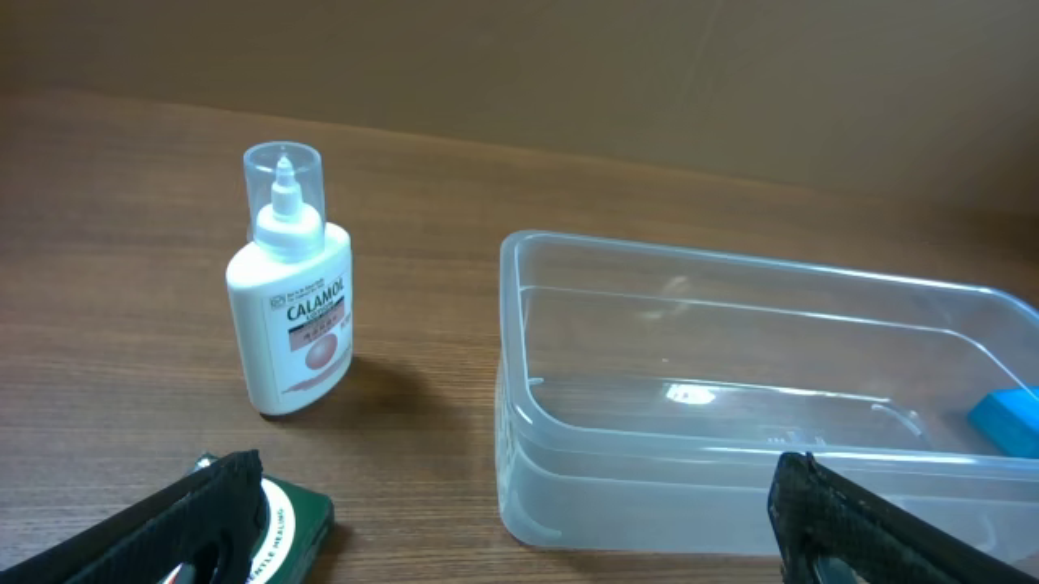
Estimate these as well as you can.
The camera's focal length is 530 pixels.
The white Calamol bottle is approximately 0.055 m in width.
Seen from the camera, the white Calamol bottle lies at a depth of 0.228 m.
